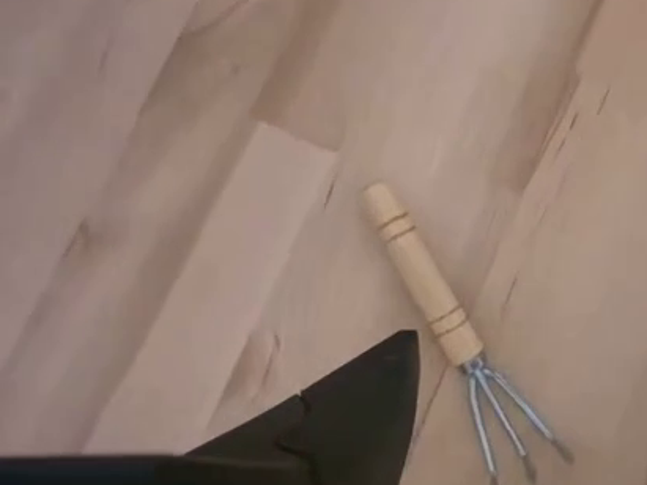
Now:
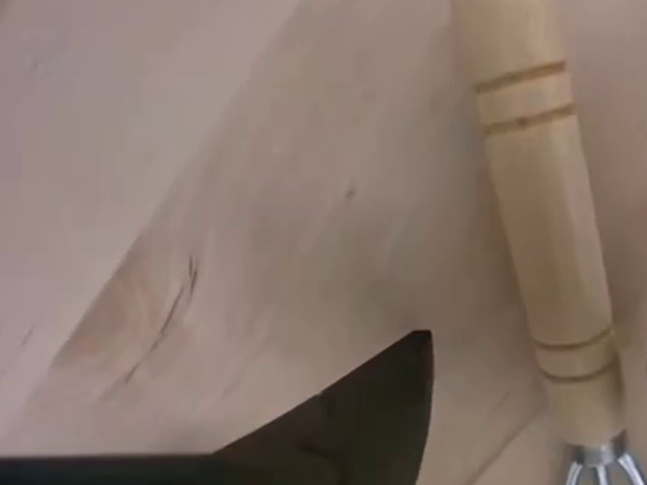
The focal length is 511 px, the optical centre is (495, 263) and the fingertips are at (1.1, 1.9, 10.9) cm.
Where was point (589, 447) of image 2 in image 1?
[466, 362]
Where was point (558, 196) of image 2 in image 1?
[420, 258]
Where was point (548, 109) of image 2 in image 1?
[405, 229]
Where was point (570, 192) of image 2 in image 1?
[425, 256]
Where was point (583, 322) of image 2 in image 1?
[445, 303]
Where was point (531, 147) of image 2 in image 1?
[405, 244]
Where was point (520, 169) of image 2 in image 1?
[402, 254]
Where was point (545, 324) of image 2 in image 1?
[431, 310]
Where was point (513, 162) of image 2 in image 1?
[399, 252]
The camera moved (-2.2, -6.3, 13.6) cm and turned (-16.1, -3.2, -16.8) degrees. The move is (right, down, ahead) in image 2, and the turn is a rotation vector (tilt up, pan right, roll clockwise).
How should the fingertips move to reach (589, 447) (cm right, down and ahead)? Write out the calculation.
In image 1: (466, 362)
Lens distortion: small
Without the rotation = (466, 362) rotated by (16.1, 3.2, 16.8) degrees = (488, 211)
Shift in y = 211 - 447 = -236 px
Pixels from centre = 211 - 263 = -52 px
Depth = (focal length * move down - pixels from centre * move ahead) / shift = (511 * (-6.3) - (-52) * 13.6) / (-236) = (-3219.3 - (-707.2)) / (-236) = -2512.1 / (-236) = 10.6 cm
Right of the camera = (x - centre x) * depth / focal length = (589 - 495) * 10.6 / 511 = 1.9 cm
Down from the camera = (y - centre y) * depth / focal length = (447 - 263) * 10.6 / 511 = 3.8 cm
From the fingertips = (right, down, depth) - fingertips = (1.9, 3.8, 10.6) - (1.1, 1.9, 10.9) = (0.8, 1.9, -0.3) cm
Between the fingers? maybe
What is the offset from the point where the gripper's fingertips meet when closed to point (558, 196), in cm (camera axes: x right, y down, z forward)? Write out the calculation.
In image 1: (420, 258)
Lens distortion: small
Without the rotation = (420, 258) rotated by (16.1, 3.2, 16.8) degrees = (472, 94)
Shift in y = 94 - 196 = -102 px
Pixels from centre = 94 - 263 = -169 px
Depth = (focal length * move down - pixels from centre * move ahead) / shift = (511 * (-6.3) - (-169) * 13.6) / (-102) = (-3219.3 - (-2298.4)) / (-102) = -920.9 / (-102) = 9.0 cm
Right of the camera = (x - centre x) * depth / focal length = (558 - 495) * 9.0 / 511 = 1.1 cm
Down from the camera = (y - centre y) * depth / focal length = (196 - 263) * 9.0 / 511 = -1.2 cm
From the fingertips = (right, down, depth) - fingertips = (1.1, -1.2, 9.0) - (1.1, 1.9, 10.9) = (0.0, -3.1, -1.9) cm
Between the fingers? no
